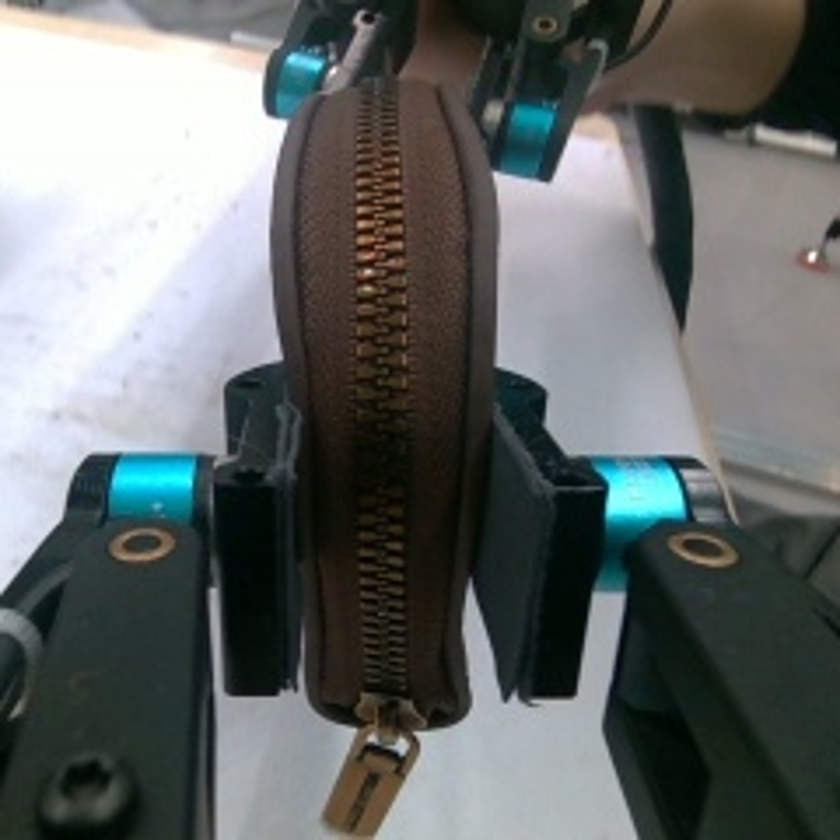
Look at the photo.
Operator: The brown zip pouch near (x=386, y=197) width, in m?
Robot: 0.022 m
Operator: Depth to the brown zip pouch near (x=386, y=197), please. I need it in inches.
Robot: 3.4 in
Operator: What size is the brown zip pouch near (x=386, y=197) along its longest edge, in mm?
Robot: 84 mm
